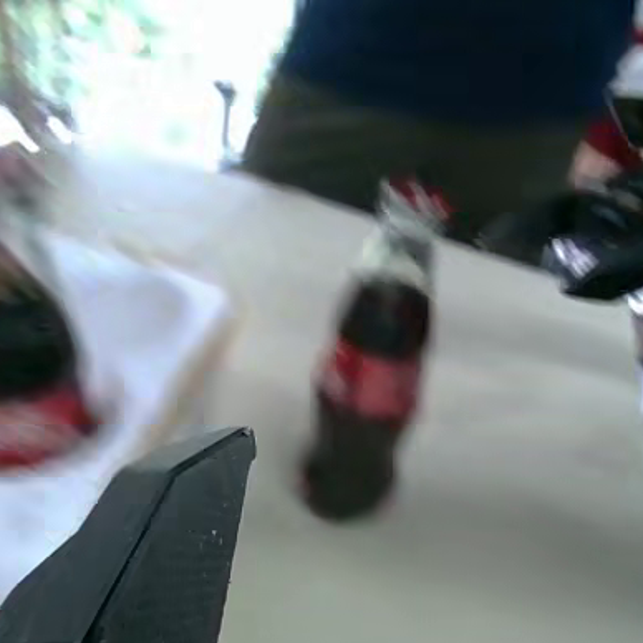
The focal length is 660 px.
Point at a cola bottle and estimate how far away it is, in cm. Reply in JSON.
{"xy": [370, 373], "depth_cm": 30.1}
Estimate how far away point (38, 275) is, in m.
0.207
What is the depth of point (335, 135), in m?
0.863
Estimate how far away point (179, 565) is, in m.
0.072
